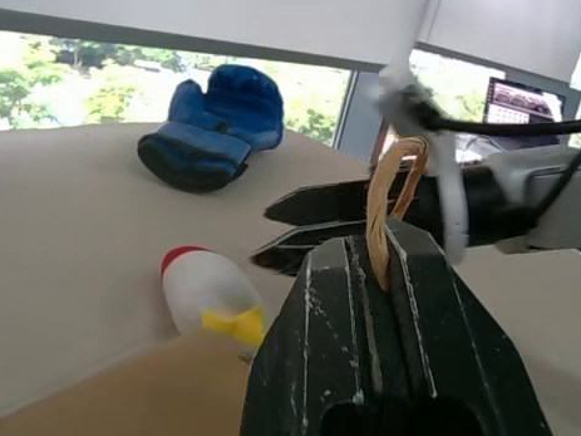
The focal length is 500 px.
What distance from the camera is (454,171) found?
259 mm

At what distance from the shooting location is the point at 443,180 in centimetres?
25.9

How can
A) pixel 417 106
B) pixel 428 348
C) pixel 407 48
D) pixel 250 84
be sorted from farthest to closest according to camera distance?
1. pixel 407 48
2. pixel 250 84
3. pixel 417 106
4. pixel 428 348

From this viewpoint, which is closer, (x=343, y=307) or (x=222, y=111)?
(x=343, y=307)

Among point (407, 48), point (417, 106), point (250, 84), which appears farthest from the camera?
point (407, 48)

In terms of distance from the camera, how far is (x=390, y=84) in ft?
0.787

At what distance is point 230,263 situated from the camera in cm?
34.9

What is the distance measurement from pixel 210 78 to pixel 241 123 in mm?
86

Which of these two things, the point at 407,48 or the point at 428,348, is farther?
the point at 407,48

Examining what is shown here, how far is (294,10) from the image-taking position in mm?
1123

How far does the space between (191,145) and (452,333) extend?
0.528m

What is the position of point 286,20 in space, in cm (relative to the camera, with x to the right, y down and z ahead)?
(-0.9, -44.4, 112.0)

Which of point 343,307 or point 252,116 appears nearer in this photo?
point 343,307

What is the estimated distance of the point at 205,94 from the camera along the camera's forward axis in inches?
29.32

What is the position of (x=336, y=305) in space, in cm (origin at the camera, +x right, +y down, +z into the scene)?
(0.6, 1.2, 6.7)

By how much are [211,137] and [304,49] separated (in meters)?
0.689

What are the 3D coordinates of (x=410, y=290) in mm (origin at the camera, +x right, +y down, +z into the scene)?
(16, 10, 67)

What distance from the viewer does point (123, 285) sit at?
375 mm

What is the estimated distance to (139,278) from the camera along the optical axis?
0.387 meters

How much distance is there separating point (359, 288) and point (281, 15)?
113.2cm

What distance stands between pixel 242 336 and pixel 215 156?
11.78 inches

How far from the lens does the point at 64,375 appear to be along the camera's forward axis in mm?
278

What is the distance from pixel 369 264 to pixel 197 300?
244mm
